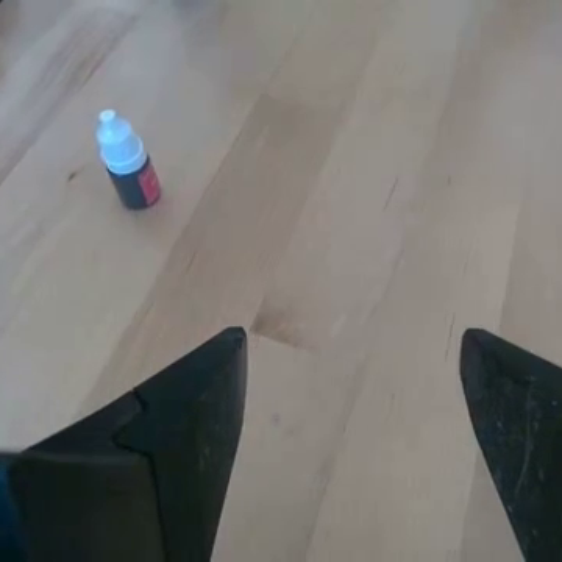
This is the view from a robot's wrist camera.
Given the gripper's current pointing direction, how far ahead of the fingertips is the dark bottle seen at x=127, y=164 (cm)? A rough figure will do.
Approx. 11 cm
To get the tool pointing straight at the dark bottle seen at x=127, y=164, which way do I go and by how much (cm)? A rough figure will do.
8 cm to the left, 3 cm up
